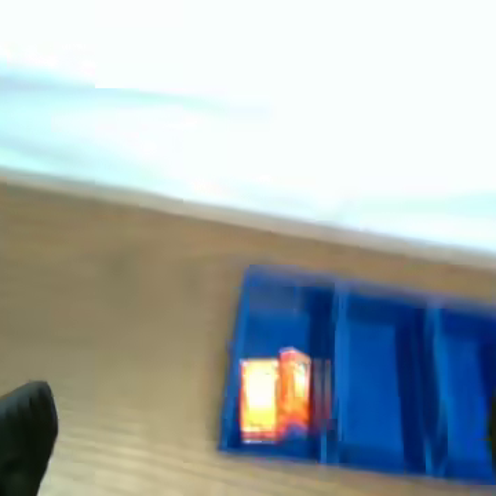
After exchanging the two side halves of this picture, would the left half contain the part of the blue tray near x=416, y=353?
Yes
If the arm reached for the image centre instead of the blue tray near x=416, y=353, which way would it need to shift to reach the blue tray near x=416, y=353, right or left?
Right
